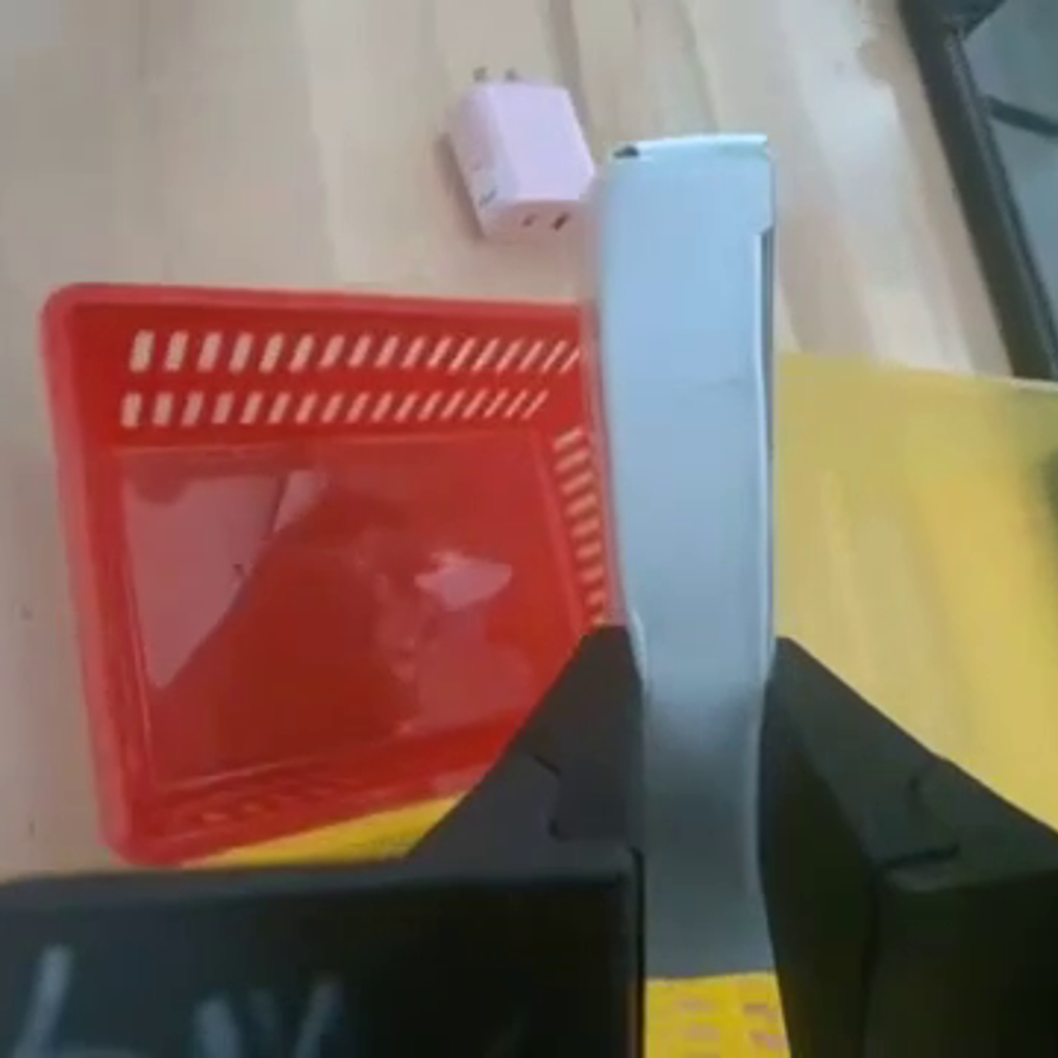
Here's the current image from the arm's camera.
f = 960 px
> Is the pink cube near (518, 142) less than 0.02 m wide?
Nope.
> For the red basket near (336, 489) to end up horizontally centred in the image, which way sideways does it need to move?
Right.
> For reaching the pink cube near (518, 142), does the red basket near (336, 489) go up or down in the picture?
Up.
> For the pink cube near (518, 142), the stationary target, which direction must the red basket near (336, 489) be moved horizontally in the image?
Right.
